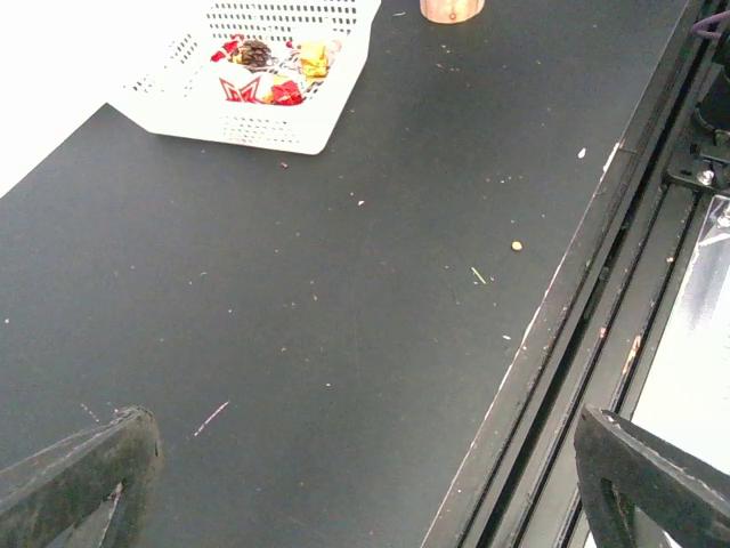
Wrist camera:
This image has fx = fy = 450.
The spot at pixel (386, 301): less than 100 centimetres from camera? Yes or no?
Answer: Yes.
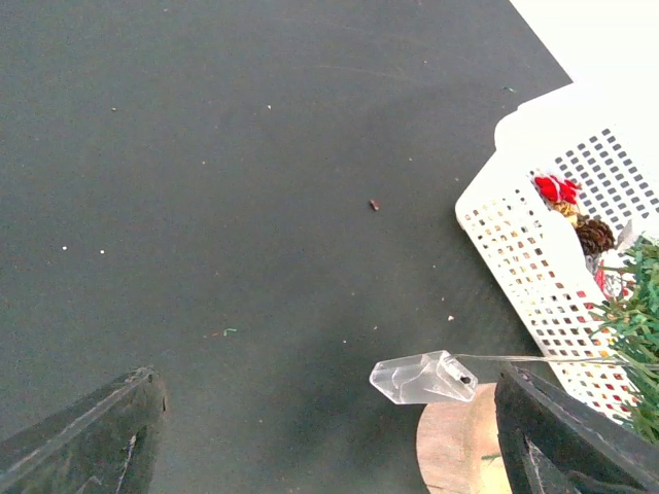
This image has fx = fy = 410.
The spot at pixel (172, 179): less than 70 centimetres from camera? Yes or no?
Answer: Yes.
